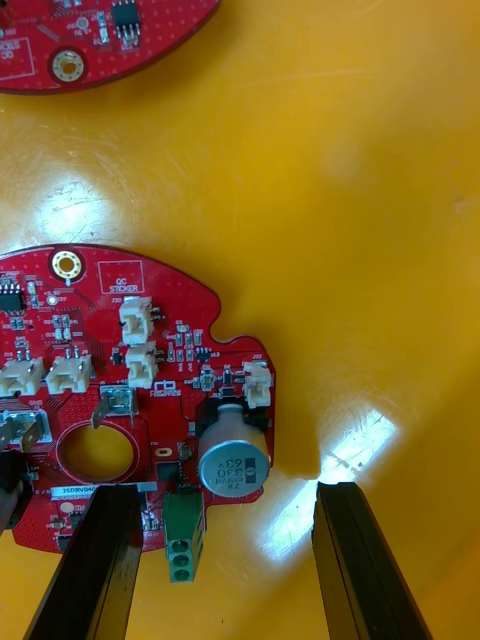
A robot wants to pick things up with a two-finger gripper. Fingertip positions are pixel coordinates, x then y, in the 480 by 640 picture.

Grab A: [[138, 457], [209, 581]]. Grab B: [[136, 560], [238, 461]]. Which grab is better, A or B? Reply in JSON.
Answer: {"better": "A", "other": "blocked"}

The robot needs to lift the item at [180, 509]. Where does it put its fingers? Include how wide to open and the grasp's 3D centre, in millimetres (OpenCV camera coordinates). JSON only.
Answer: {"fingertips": [[126, 531], [247, 511]], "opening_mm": 33, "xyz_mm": [-12, 58, 106]}

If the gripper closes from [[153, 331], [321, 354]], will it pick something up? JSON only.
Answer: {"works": false, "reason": "misses"}

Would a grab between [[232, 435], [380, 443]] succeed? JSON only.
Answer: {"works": false, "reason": "finger_hits_object"}

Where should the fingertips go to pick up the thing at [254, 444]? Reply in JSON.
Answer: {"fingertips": [[151, 410], [309, 416]]}

